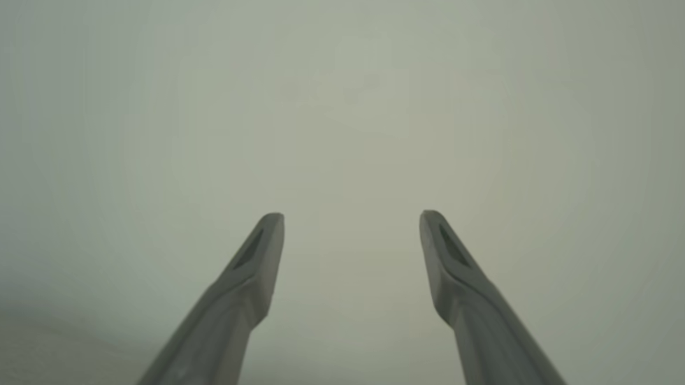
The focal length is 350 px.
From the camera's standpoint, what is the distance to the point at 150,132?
16.96 inches

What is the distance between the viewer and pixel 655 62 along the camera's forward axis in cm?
38.3

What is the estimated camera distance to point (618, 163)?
41.1 centimetres

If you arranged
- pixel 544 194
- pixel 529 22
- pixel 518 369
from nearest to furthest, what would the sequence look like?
pixel 518 369 < pixel 529 22 < pixel 544 194

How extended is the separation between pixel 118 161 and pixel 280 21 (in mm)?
262

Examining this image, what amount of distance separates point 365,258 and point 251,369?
0.782 ft

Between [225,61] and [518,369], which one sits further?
[225,61]

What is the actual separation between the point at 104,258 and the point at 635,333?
0.76m

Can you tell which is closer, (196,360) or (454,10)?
(196,360)

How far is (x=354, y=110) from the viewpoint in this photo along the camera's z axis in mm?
416

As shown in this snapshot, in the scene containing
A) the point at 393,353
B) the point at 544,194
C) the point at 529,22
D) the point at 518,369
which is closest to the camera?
the point at 518,369

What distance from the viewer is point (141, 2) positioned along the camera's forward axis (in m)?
0.40

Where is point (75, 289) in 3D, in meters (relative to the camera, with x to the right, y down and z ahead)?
(-0.366, 0.134, 0.476)

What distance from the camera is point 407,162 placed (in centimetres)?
42.5

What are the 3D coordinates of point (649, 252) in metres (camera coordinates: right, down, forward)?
(0.423, 0.082, 0.431)

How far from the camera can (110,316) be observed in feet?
1.58

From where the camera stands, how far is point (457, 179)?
42.6 centimetres

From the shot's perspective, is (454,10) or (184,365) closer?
(184,365)

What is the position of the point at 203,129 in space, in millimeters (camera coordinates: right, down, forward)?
(-166, -76, 428)

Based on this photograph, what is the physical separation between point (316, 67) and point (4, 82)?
37.7cm

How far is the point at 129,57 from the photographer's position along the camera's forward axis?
0.41 meters

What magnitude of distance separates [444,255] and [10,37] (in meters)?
0.56

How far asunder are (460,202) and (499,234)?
70mm
